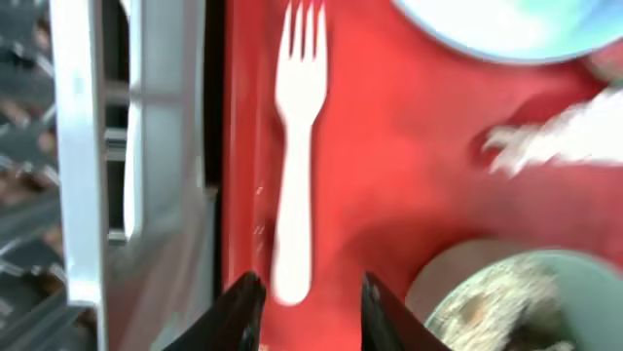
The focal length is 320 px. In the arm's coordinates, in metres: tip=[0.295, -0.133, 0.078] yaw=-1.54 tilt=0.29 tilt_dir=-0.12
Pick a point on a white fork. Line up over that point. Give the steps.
White fork: pixel (302, 68)
Where the gripper would land: (304, 212)
Gap right in the image: about -0.002 m
Gap up in the image: about 0.077 m
Image right, in the arm's axes = (cos(yaw), sin(yaw)) = (cos(-1.54), sin(-1.54)) = (0.031, -1.000)
Image up, in the arm's axes = (-sin(yaw), cos(yaw)) = (1.000, 0.031)
Move = gap right * image right + gap up * image up = -0.002 * (0.031, -1.000) + 0.077 * (1.000, 0.031) = (0.077, 0.004) m
Target = tip + move = (0.295, -0.133) + (0.077, 0.004) = (0.372, -0.129) m
Distance to move = sqrt(0.077^2 + 0.004^2) = 0.077 m
Already lined up (within 0.02 m)? 0.077 >= 0.02, so no
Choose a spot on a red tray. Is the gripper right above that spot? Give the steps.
Red tray: pixel (410, 198)
Where the gripper would land: (304, 212)
Gap right in the image: about 0.062 m
Gap up in the image: about 0.006 m
Image right, in the arm's axes = (cos(yaw), sin(yaw)) = (cos(-1.54), sin(-1.54)) = (0.031, -1.000)
Image up, in the arm's axes = (-sin(yaw), cos(yaw)) = (1.000, 0.031)
Move = gap right * image right + gap up * image up = 0.062 * (0.031, -1.000) + 0.006 * (1.000, 0.031) = (0.008, -0.062) m
Target = tip + move = (0.295, -0.133) + (0.008, -0.062) = (0.303, -0.195) m
Distance to move = sqrt(0.008^2 + (-0.062)^2) = 0.063 m
Lined up (within 0.02 m)? 0.063 >= 0.02, so no
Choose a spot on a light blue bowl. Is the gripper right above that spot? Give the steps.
Light blue bowl: pixel (524, 32)
Where the gripper would land: (304, 212)
Gap right in the image: about 0.115 m
Gap up in the image: about 0.097 m
Image right, in the arm's axes = (cos(yaw), sin(yaw)) = (cos(-1.54), sin(-1.54)) = (0.031, -1.000)
Image up, in the arm's axes = (-sin(yaw), cos(yaw)) = (1.000, 0.031)
Move = gap right * image right + gap up * image up = 0.115 * (0.031, -1.000) + 0.097 * (1.000, 0.031) = (0.101, -0.112) m
Target = tip + move = (0.295, -0.133) + (0.101, -0.112) = (0.396, -0.245) m
Distance to move = sqrt(0.101^2 + (-0.112)^2) = 0.151 m
Lined up (within 0.02 m)? 0.151 >= 0.02, so no
